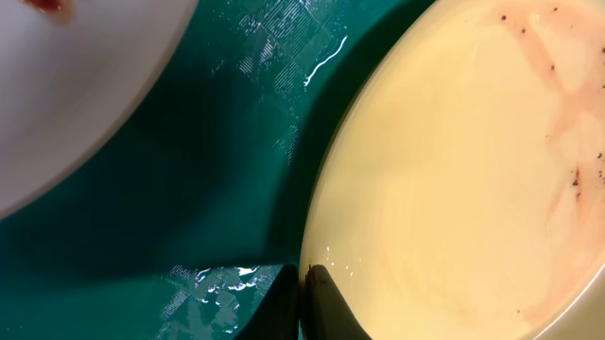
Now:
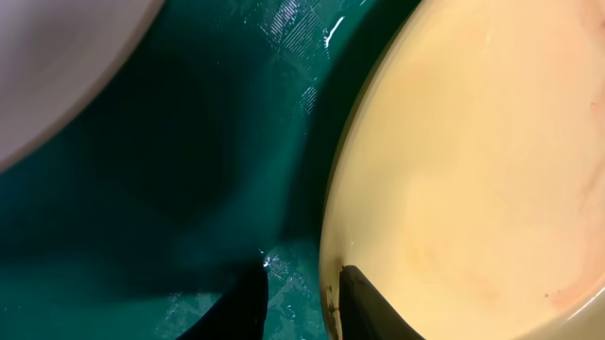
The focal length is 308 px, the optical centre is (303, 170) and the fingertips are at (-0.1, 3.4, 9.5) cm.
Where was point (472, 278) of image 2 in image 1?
[448, 294]
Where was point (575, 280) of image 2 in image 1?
[547, 296]
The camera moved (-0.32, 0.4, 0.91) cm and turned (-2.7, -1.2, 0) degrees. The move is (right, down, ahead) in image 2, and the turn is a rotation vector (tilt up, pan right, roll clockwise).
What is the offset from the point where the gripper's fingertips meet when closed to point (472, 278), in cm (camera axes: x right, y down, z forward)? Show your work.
In image 1: (448, 294)
Lens distortion: small
Without the rotation = (448, 294) rotated by (2.7, 1.2, 0) degrees = (453, 279)
Parallax in x = 453 - 472 = -19 px
Pixels from centre = 453 - 303 = 150 px
Depth = (focal length * move right - pixels from centre * move ahead) / parallax = (308 * (-0.32) - 150 * 0.91) / (-19) = (-98.56 - 136.5) / (-19) = -235.06 / (-19) = 12.4 cm
Right of the camera = (x - centre x) * depth / focal length = (472 - 303) * 12.4 / 308 = 6.8 cm
Down from the camera = (y - centre y) * depth / focal length = (278 - 170) * 12.4 / 308 = 4.3 cm
From the fingertips = (right, down, depth) - fingertips = (6.8, 4.3, 12.4) - (-0.1, 3.4, 9.5) = (6.9, 0.9, 2.9) cm
Between the fingers? no
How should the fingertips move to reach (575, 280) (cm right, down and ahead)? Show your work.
In image 1: (547, 296)
Lens distortion: small
Without the rotation = (547, 296) rotated by (2.7, 1.2, 0) degrees = (553, 281)
Parallax in x = 553 - 575 = -22 px
Pixels from centre = 553 - 303 = 250 px
Depth = (focal length * move right - pixels from centre * move ahead) / parallax = (308 * (-0.32) - 250 * 0.91) / (-22) = (-98.56 - 227.5) / (-22) = -326.06 / (-22) = 14.8 cm
Right of the camera: about 13.2 cm
Down from the camera: about 5.4 cm
From the fingertips = (right, down, depth) - fingertips = (13.2, 5.4, 14.8) - (-0.1, 3.4, 9.5) = (13.3, 2.0, 5.3) cm
Between the fingers? no
